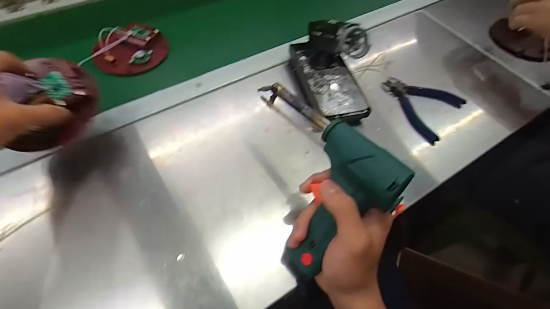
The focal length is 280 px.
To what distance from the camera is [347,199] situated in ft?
0.837

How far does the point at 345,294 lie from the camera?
0.264m

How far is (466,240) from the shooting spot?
1061 millimetres

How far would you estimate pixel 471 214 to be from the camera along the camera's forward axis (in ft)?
3.332

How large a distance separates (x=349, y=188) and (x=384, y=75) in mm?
316

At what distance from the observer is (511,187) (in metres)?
0.862

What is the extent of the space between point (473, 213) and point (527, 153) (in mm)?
292

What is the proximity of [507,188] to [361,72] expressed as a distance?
0.704 metres

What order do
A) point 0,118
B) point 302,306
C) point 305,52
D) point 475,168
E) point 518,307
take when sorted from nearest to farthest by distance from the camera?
point 0,118 → point 302,306 → point 305,52 → point 518,307 → point 475,168

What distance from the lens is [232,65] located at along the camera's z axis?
47.4cm

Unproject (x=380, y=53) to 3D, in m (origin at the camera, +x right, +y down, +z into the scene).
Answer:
(0.189, -0.182, 0.524)

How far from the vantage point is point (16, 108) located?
24.7 cm

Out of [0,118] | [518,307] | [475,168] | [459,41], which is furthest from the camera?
[475,168]

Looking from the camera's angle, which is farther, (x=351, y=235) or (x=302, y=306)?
(x=302, y=306)

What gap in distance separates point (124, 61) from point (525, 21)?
693 mm

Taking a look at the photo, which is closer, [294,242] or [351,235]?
[351,235]

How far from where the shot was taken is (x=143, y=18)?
2.105ft

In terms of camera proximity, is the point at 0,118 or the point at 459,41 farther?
the point at 459,41

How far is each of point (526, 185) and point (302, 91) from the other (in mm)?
759

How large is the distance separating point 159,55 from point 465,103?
511 millimetres

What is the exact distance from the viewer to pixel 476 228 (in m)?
1.012

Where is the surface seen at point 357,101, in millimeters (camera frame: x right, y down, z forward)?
(123, -79, 436)

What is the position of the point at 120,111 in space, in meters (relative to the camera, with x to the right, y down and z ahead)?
(-0.224, -0.062, 0.395)
